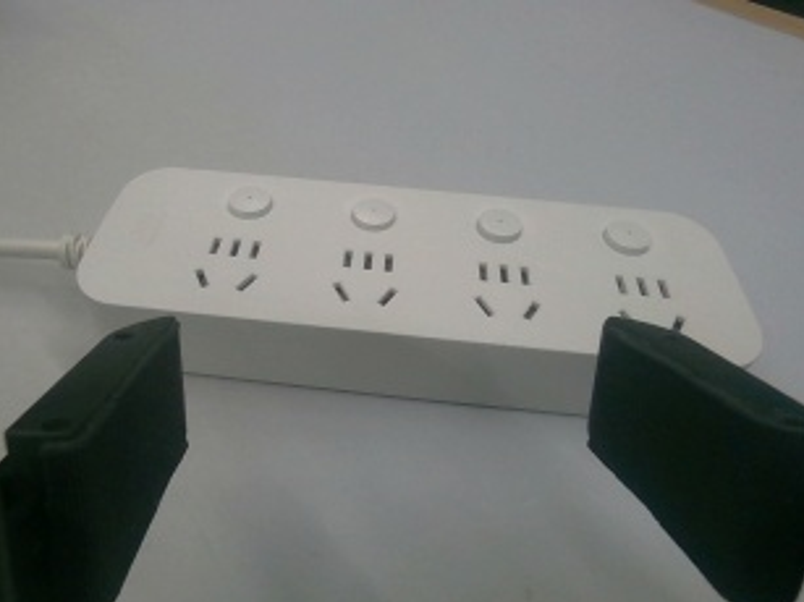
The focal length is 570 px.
At full length, the power strip measures close to 20.0 cm.
The photo places the power strip at a depth of 16.9 cm.
